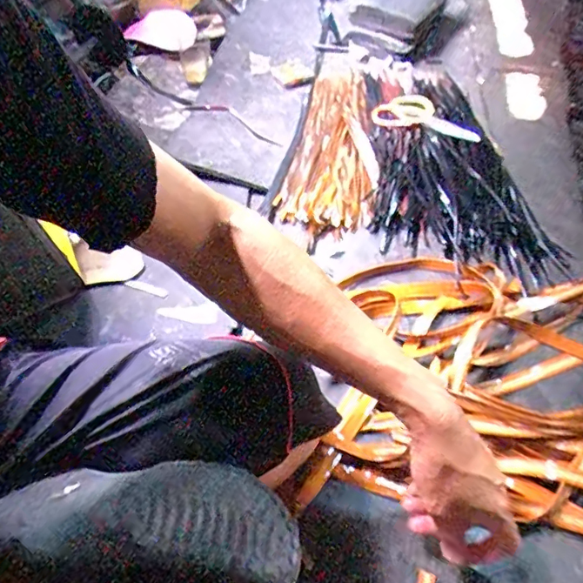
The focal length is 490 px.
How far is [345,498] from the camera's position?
48.4cm

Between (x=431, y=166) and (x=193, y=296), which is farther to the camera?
(x=431, y=166)

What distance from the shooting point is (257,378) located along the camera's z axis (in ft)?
1.463

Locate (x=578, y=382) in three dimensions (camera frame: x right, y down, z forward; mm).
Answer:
(323, 102, 556)

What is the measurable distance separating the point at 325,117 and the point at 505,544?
0.850 metres

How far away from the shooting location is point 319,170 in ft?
2.835

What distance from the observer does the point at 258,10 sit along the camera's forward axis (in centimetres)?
138.6

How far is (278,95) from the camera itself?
1069mm

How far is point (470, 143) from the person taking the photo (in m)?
0.819

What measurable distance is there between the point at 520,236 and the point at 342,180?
302 millimetres

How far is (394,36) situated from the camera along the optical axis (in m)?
1.189

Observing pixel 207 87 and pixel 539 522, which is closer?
pixel 539 522

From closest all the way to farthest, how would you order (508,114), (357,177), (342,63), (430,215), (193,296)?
(193,296), (430,215), (357,177), (508,114), (342,63)

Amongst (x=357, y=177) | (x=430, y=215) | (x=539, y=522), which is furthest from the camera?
(x=357, y=177)

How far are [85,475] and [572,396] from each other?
49.3cm

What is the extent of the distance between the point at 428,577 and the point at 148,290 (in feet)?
1.503

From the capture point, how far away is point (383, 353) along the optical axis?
387mm

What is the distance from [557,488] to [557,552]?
0.054 m

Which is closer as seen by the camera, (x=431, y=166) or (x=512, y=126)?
(x=431, y=166)

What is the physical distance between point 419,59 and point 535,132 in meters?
0.322

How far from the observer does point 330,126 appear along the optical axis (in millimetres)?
973

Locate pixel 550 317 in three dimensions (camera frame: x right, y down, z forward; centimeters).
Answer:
(31.8, 3.2, 60.6)

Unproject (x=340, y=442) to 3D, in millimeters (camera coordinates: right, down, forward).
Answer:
(51, 157, 513)
